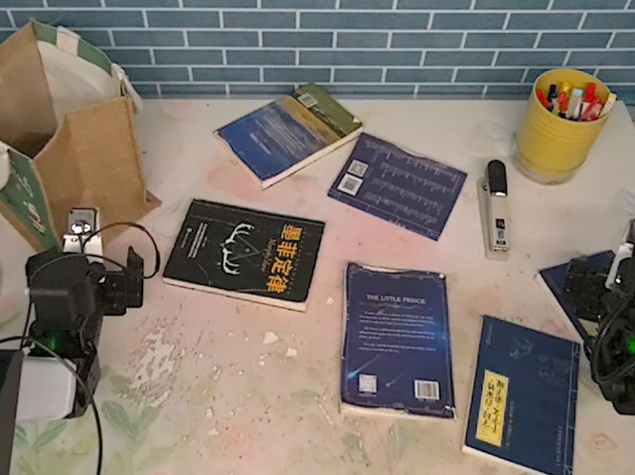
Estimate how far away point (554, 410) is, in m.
0.878
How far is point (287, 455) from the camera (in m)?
0.852
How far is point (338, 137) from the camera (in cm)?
116.3
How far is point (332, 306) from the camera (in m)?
0.978
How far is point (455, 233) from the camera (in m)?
1.054
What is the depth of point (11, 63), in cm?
98.9
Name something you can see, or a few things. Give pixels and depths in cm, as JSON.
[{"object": "dark blue starry book", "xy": [396, 337], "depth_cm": 94.7}, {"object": "yellow pen holder cup", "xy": [552, 148], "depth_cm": 107.0}]
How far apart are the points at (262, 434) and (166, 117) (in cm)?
56.8
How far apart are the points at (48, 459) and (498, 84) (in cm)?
91.8
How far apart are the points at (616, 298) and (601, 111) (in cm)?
35.6
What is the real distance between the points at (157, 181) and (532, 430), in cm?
64.8
